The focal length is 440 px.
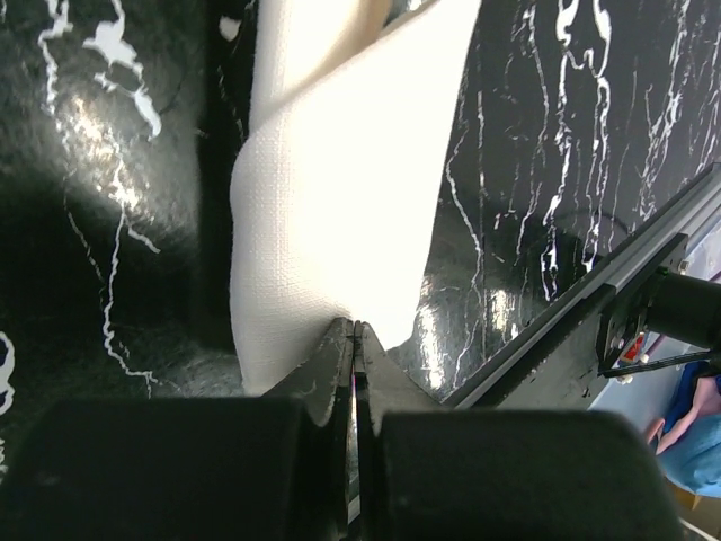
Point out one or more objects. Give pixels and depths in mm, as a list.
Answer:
- white cloth [338,204]: 133 mm

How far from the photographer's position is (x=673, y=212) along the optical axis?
0.458 meters

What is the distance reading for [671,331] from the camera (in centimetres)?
41.3

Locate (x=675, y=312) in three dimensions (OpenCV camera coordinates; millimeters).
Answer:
(291, 35, 404)

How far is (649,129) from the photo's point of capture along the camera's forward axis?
0.346 meters

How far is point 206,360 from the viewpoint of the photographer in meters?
0.143

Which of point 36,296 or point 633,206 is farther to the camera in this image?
point 633,206

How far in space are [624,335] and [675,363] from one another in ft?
0.181

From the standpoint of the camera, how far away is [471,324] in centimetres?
24.7

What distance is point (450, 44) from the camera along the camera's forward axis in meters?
0.142

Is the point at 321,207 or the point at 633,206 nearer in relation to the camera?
the point at 321,207

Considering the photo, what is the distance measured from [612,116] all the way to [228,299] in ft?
0.937

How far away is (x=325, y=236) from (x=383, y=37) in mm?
61

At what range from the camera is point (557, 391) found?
359 mm

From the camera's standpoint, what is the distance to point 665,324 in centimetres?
41.4

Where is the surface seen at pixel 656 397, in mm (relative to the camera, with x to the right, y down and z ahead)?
(438, 183, 647)

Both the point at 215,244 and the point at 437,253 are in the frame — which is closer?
the point at 215,244

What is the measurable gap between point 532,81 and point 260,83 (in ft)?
0.529
